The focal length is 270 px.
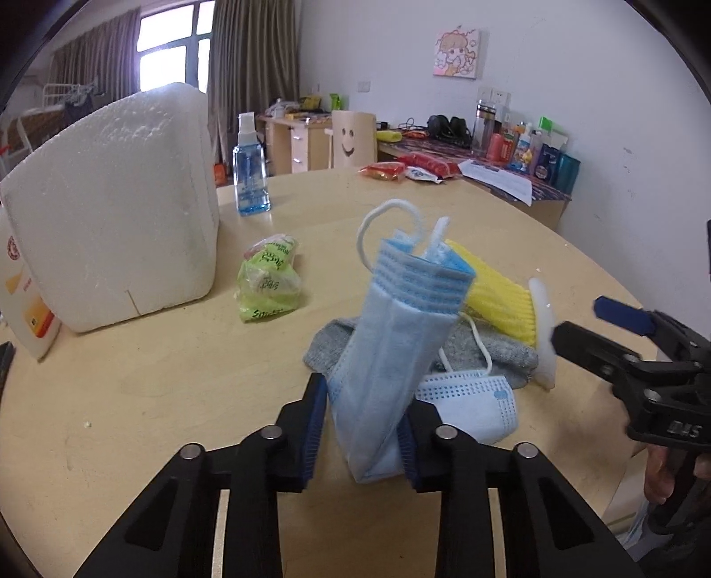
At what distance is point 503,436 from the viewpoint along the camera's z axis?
0.112m

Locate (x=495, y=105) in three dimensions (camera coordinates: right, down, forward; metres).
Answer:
(0.570, -0.847, 0.792)

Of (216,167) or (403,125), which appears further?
(216,167)

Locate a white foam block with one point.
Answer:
[116, 200]

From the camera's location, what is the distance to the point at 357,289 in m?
0.213

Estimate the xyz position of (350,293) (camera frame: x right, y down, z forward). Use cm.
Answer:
(-0.6, -1.2, 20.9)

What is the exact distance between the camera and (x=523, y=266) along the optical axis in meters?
0.267

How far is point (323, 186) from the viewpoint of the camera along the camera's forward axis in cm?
39.2

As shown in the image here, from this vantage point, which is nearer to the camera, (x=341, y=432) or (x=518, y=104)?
(x=341, y=432)

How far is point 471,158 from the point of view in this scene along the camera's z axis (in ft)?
2.533

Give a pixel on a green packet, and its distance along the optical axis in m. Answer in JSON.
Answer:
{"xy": [269, 280], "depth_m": 0.169}

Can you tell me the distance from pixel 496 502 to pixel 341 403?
0.100 meters

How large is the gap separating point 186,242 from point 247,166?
0.166 meters

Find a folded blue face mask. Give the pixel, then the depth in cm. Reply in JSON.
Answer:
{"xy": [391, 347], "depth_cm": 7.3}

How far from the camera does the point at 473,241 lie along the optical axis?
296 millimetres

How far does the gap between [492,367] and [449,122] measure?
1.193m

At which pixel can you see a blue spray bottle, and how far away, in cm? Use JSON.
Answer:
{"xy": [251, 178], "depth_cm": 28.0}

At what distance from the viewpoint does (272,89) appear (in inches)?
93.57

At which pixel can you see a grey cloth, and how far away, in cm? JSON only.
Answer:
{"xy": [511, 356], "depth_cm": 14.5}

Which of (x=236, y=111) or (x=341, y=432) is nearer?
(x=341, y=432)

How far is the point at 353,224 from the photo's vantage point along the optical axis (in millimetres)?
297

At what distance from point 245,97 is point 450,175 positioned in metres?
3.235
